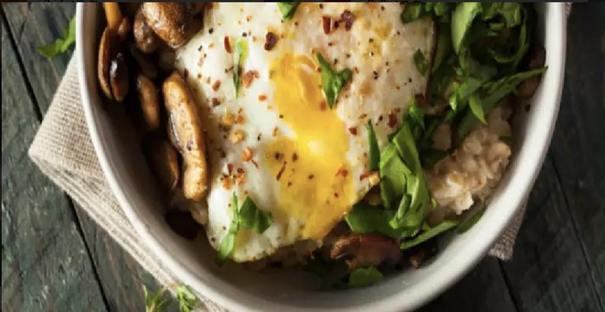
[INFO] the yellow yolk drip major axis length: 2 inches
[INFO] the yellow yolk drip breadth: 1 inch
[INFO] distance between the spinach leaf seen at (493,98) and the browned mushroom slice seen at (187,135): 4 inches
